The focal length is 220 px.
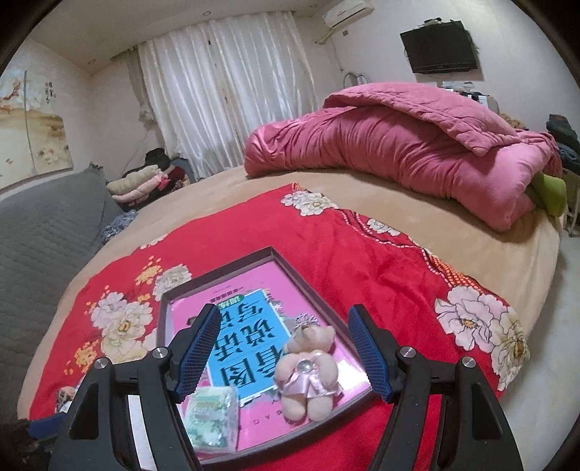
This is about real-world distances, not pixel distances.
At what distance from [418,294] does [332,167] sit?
76.1 centimetres

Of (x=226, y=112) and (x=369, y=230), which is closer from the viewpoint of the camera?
(x=369, y=230)

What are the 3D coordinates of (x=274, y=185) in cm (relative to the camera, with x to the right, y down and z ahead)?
(-4.8, -25.7, 89.8)

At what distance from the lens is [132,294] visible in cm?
45.8

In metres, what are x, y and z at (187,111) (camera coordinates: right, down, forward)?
(-1.204, -1.670, 2.178)

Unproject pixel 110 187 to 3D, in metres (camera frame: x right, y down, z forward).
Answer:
(-1.532, -0.528, 1.451)

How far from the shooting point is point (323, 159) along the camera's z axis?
86.9cm

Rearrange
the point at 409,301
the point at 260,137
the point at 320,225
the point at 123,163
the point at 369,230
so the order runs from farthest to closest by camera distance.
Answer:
1. the point at 123,163
2. the point at 260,137
3. the point at 320,225
4. the point at 369,230
5. the point at 409,301

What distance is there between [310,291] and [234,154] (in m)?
2.773

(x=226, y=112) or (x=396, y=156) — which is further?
(x=226, y=112)

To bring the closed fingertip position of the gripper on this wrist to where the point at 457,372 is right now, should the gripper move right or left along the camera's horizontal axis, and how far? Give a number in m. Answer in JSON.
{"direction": "right", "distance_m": 0.065}

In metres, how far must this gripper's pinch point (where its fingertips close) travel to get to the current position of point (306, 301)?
0.183

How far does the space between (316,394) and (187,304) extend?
0.278 metres

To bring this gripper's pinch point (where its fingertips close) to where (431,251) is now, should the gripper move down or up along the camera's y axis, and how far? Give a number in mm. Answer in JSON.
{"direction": "up", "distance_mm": 30}

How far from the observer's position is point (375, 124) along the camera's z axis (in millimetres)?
556

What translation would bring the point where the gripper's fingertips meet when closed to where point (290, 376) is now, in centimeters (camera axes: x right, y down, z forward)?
(0.3, 8.3, 5.5)

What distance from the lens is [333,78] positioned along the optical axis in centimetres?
262.9

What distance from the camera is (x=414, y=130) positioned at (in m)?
0.442

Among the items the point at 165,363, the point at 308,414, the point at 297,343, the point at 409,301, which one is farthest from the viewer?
the point at 409,301

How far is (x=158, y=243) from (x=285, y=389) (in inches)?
25.66

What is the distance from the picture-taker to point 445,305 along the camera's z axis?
0.753 feet

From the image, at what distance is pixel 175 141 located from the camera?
2250mm

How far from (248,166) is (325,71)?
271.5cm

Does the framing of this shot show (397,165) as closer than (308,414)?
No

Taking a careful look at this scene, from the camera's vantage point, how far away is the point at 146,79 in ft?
5.735

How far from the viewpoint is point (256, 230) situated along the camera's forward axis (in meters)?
0.555

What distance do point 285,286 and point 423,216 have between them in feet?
1.067
